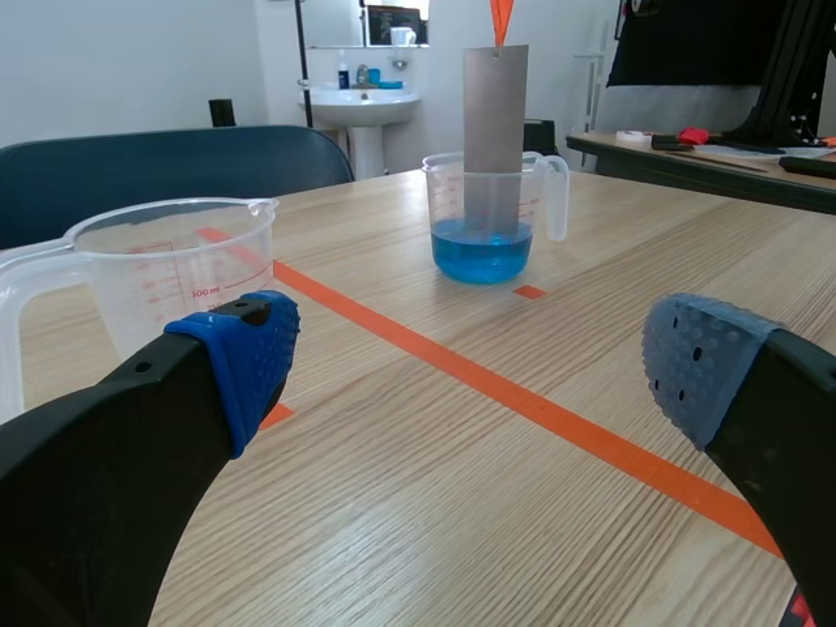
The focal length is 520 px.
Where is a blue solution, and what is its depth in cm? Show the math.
Location: (468, 255)
Edges: (433, 249), (528, 255)
Span in pixels = √((528 - 433)² + (255 - 249)²) = 95 px
True span ≈ 7.4 cm
Depth = focal length · true span / span in pixels = 520 · 7.4 / 95 = 40.5 cm
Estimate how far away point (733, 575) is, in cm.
17.4
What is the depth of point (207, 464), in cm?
9.0
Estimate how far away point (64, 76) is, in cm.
183.1
